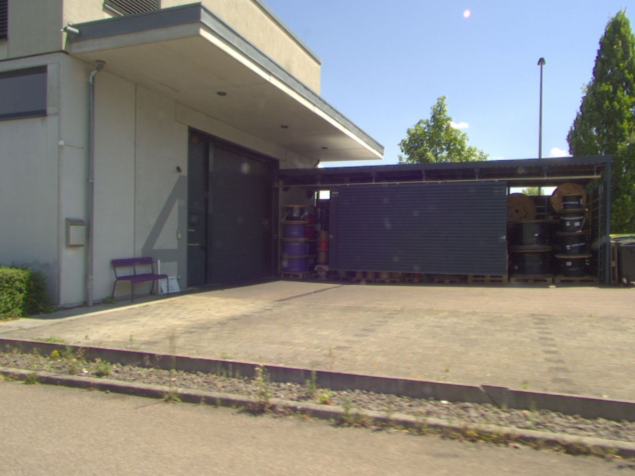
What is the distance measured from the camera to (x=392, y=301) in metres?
10.1

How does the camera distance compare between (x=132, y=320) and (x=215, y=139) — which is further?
(x=215, y=139)

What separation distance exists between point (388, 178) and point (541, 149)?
6.90 meters

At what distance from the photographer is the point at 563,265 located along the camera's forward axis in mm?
14199

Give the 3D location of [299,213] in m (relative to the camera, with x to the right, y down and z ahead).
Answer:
(-0.62, -0.87, 16.74)

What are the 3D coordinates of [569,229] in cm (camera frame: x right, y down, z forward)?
(746, -26, 1317)

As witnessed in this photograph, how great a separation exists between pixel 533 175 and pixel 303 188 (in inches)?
344

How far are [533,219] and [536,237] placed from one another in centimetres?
258

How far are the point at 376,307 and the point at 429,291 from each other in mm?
3636

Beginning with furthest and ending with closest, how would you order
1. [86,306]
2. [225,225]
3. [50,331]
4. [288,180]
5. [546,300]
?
[288,180], [225,225], [546,300], [86,306], [50,331]

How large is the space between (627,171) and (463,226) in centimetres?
765

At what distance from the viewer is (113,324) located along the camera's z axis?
7494 millimetres

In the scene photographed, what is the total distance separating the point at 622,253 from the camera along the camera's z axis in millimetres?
12334

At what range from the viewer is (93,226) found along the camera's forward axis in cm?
953

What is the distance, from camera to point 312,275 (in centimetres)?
1767

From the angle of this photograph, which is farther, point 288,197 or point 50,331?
point 288,197

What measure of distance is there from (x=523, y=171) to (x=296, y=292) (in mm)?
8018

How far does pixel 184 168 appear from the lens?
12.3 meters

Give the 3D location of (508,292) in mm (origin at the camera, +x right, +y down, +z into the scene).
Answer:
(5060, 1377, 11892)

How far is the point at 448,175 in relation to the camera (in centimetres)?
1594

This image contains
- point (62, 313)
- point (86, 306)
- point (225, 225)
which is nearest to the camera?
point (62, 313)

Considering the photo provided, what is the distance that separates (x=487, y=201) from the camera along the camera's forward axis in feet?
44.7
